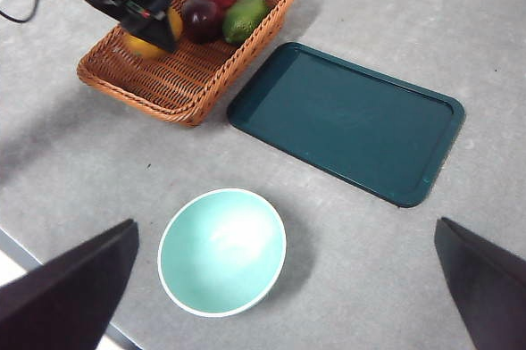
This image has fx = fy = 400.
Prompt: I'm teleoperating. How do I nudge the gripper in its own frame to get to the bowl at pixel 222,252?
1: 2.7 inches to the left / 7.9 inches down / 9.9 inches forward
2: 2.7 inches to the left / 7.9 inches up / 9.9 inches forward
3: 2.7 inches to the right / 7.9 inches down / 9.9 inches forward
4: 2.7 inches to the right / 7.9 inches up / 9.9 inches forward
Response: 1

